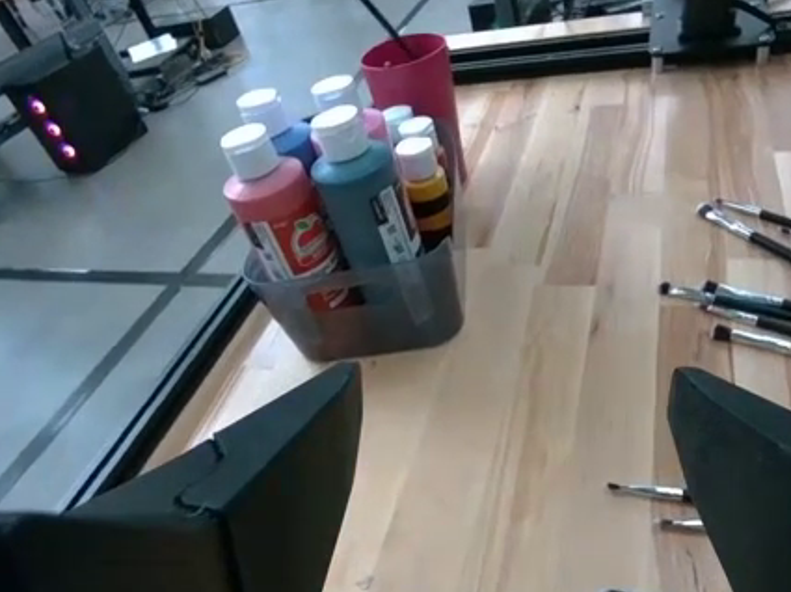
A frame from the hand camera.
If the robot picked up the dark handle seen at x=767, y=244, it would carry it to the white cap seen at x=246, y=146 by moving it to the left in the frame.
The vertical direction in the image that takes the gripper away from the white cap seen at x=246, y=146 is down.
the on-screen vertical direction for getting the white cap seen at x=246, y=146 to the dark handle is down
